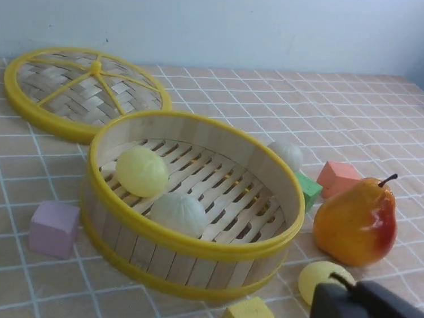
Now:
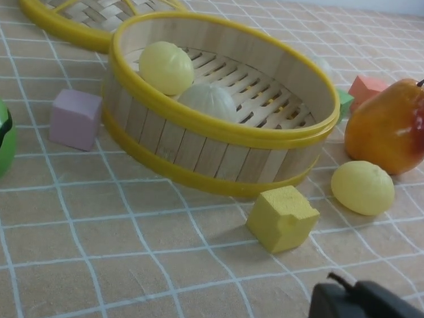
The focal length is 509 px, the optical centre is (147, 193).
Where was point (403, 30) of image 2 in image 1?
[379, 95]
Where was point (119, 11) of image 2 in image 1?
[100, 101]
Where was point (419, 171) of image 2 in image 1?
[386, 262]
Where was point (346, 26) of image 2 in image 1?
[322, 95]
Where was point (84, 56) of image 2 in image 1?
[67, 149]
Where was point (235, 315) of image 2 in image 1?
out of view
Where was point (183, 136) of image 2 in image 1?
[155, 250]
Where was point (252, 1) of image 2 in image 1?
[232, 73]
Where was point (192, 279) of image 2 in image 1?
out of view
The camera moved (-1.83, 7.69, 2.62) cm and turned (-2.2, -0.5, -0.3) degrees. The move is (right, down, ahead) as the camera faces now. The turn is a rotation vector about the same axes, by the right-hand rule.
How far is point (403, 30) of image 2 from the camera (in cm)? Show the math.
Match in image 1: (379, 95)
Lens distortion: small
Corrected for the turn = (379, 95) rotated by (2.2, 0.5, 0.3) degrees = (387, 75)
Disparity in y = 75 - 30 = 45 px
Pixels from centre = 75 - 193 = -118 px
Depth = (focal length * move down - pixels from centre * move ahead) / disparity = (509 * 7.69 - (-118) * 2.62) / 45 = (3914.21 - (-309.16)) / 45 = 4223.37 / 45 = 93.9 cm
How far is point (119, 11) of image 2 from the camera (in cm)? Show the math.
Match in image 1: (100, 101)
Lens distortion: small
Corrected for the turn = (100, 101) rotated by (2.2, 0.5, 0.3) degrees = (105, 81)
Disparity in y = 81 - 11 = 70 px
Pixels from centre = 81 - 193 = -112 px
Depth = (focal length * move down - pixels from centre * move ahead) / disparity = (509 * 7.69 - (-112) * 2.62) / 70 = (3914.21 - (-293.44)) / 70 = 4207.65 / 70 = 60.1 cm
